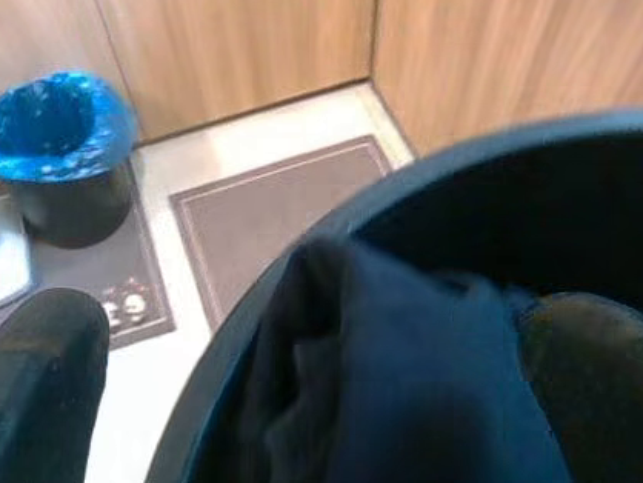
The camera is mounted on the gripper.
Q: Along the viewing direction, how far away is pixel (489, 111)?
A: 96.7 centimeters
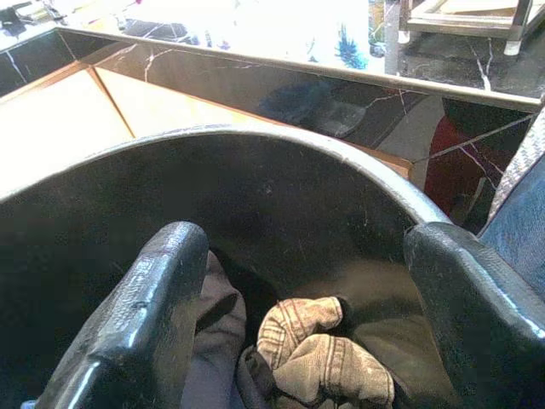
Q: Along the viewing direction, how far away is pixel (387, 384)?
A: 17.6 centimeters
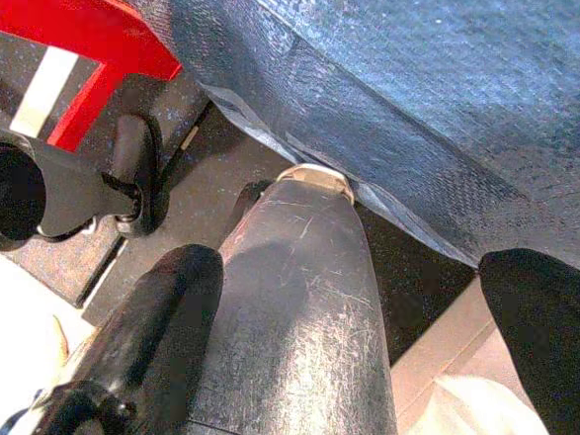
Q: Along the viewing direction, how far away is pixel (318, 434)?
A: 9.3 centimeters
